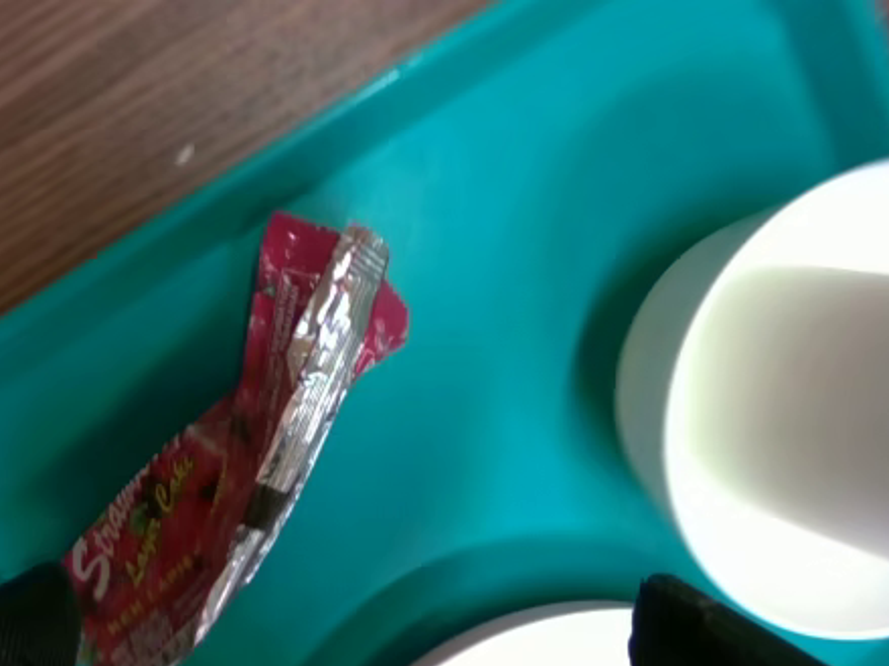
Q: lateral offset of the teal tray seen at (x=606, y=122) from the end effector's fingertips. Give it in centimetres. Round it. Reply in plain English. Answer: 7 centimeters to the right to line up with the teal tray.
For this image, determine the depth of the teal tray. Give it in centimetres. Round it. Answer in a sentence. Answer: The teal tray sits about 19 centimeters away.
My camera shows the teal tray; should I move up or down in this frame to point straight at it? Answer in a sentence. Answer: Go up.
